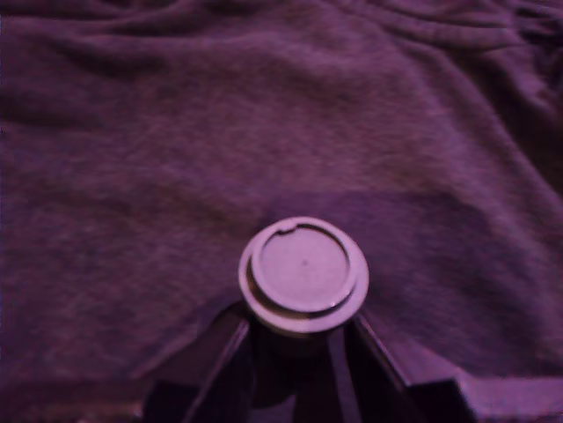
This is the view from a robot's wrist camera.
Measure the straight-line distance from the spot at pixel (539, 340) to the spot at pixel (352, 25). [millimeters] Number only.
Answer: 161
Measure the straight-line distance from the spot at pixel (521, 268) to the spot at pixel (40, 332). [millimeters] Number only.
Answer: 177
Measure the straight-line distance from the spot at pixel (339, 184) to the spot at pixel (376, 153). [millimeters] Number only.
Answer: 23
How far back is the spot at pixel (352, 25) relative to the spot at pixel (539, 340), as seen by the camera (millimeters)? Number only.
Answer: 49
From the camera, how far is the spot at pixel (521, 268) (millimeters)? Number only.
Answer: 160
What's the camera's distance to the spot at pixel (40, 332) (millimeters)? Number only.
Answer: 127
